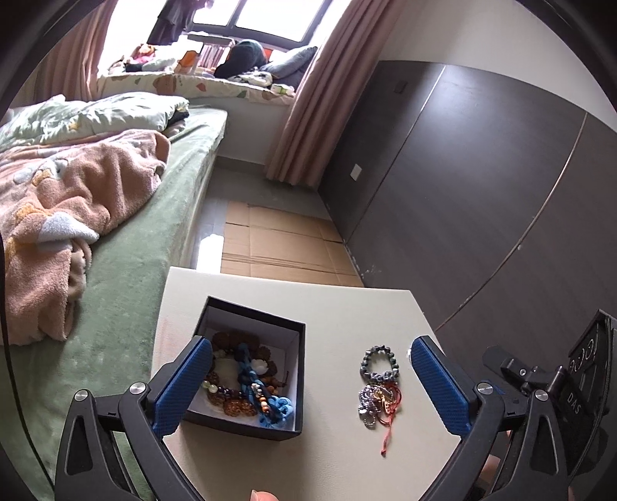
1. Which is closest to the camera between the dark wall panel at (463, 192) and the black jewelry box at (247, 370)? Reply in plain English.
Comparing how far the dark wall panel at (463, 192) and the black jewelry box at (247, 370) are from the camera, the nearer is the black jewelry box.
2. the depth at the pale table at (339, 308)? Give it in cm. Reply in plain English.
In this image, the depth of the pale table at (339, 308) is roughly 35.2 cm.
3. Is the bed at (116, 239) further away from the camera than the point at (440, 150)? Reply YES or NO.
NO.
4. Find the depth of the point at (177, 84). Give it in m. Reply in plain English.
In this image, the depth of the point at (177, 84) is roughly 0.986 m.
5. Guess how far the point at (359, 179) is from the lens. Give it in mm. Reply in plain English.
The distance between the lens and the point at (359, 179) is 1285 mm.
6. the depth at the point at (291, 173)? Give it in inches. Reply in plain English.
Measured from the camera, the point at (291, 173) is 60.8 in away.
